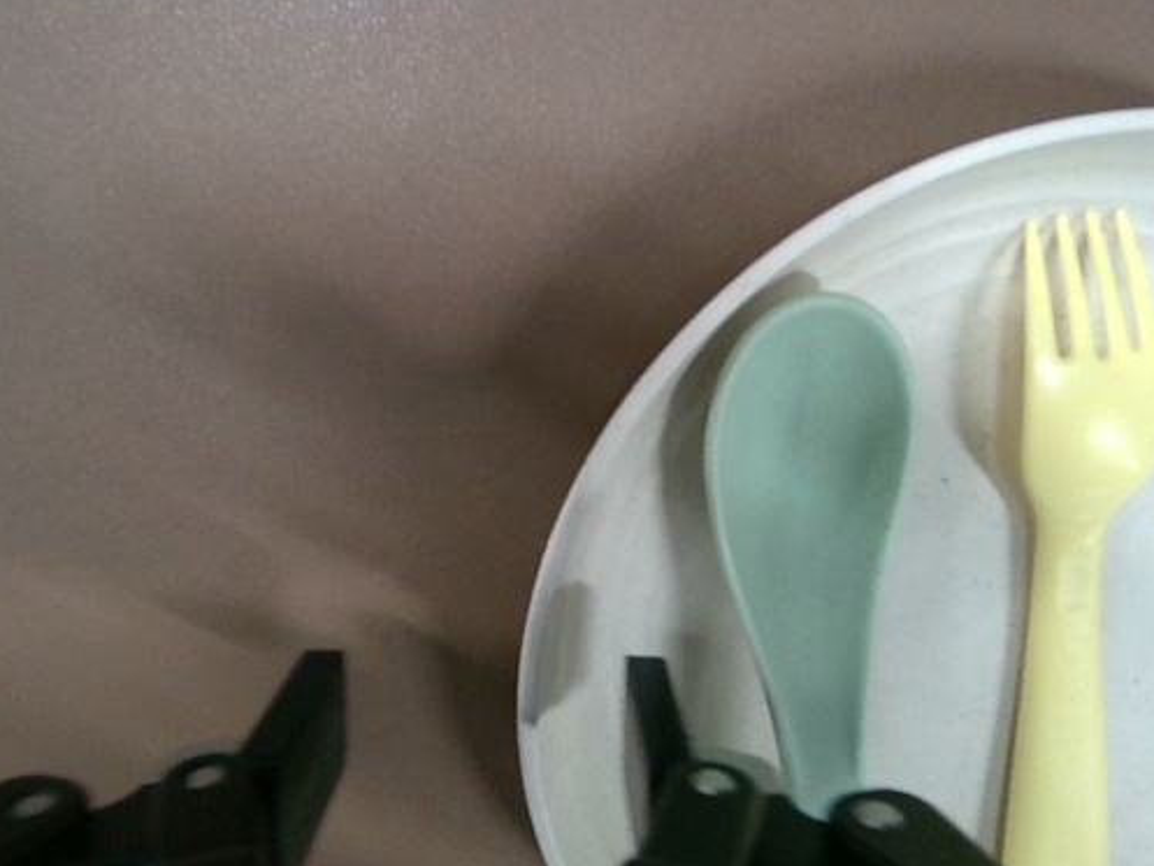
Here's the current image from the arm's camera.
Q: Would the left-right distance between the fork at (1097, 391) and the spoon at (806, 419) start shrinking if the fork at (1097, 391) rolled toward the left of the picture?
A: yes
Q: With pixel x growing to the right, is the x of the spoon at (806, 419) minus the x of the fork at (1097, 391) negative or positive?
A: negative
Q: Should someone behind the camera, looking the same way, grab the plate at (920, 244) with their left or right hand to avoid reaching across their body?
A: right
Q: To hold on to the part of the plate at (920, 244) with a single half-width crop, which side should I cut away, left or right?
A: left
